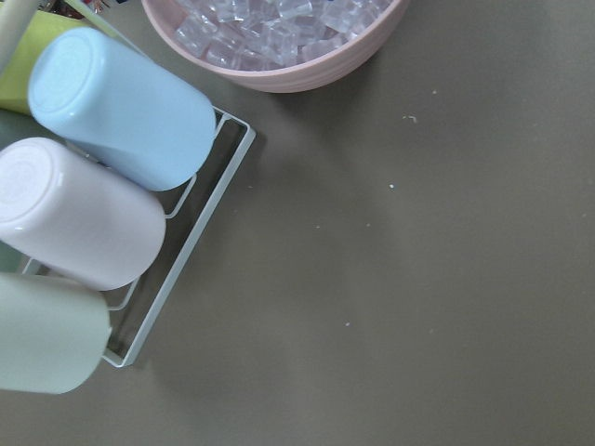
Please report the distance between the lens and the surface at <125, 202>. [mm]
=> Estimated at 255 millimeters.
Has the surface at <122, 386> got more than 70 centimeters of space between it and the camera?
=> No.
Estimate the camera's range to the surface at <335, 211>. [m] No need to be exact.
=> 0.34 meters or so.
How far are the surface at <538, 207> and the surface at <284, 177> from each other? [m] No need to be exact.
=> About 0.19 meters.
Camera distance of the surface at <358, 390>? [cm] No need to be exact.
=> The depth is 32 centimeters.
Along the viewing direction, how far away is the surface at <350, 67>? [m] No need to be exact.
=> About 0.29 meters from the camera.
